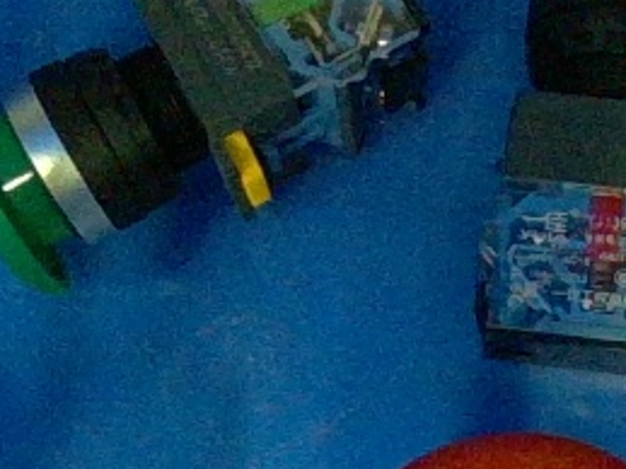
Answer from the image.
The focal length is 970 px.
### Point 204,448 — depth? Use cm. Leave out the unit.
17.0

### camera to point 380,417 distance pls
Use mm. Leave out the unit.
167

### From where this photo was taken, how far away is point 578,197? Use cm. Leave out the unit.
14.4

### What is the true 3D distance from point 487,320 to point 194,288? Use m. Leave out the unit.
0.060

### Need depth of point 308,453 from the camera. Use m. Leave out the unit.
0.167

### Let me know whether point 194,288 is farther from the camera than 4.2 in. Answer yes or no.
Yes

